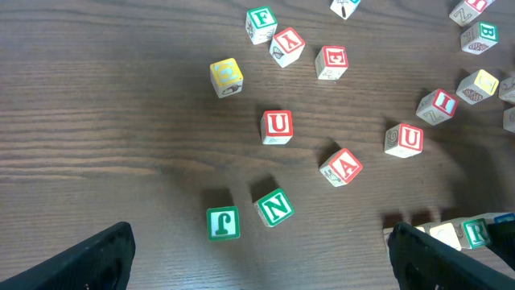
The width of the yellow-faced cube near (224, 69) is 3.5 cm.
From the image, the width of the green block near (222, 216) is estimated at 3.0 cm.
